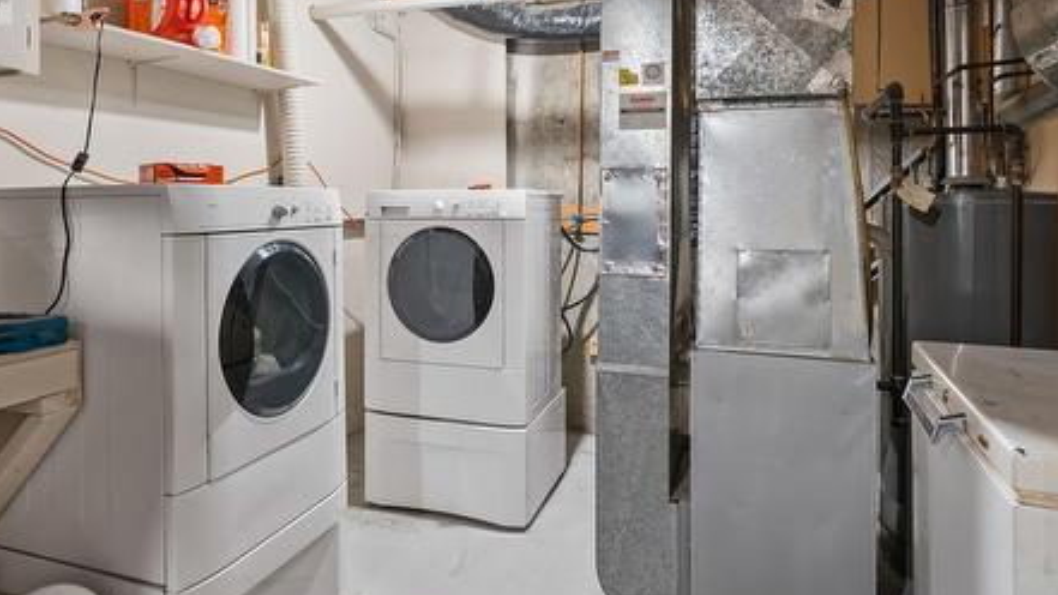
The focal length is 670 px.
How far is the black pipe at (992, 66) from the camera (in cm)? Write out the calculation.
Endpoints: (941, 72), (1028, 66)
Physical size ≈ 29.9 cm
Size in the image = √((1028 - 941)² + (72 - 66)²) = 87 px
Depth = focal length × physical size / size in the image = 670 × 29.9 / 87 = 230.3 cm
